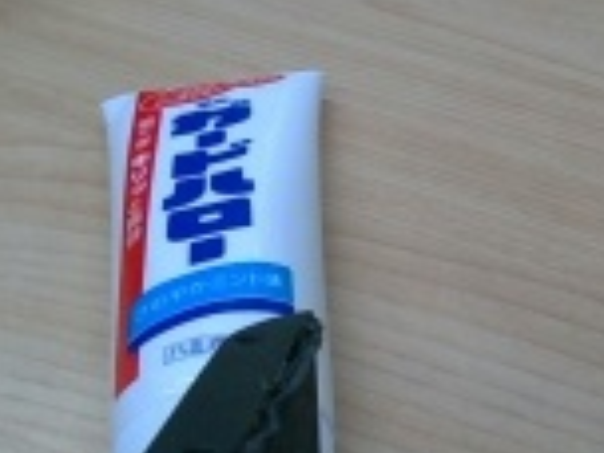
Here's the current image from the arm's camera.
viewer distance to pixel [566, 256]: 20.7 centimeters
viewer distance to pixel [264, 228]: 18.1 centimeters
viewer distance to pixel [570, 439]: 17.1 centimeters
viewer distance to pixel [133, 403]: 15.1 centimeters
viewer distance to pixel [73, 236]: 23.2 centimeters
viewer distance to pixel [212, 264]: 17.1 centimeters
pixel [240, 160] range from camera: 20.4 centimeters
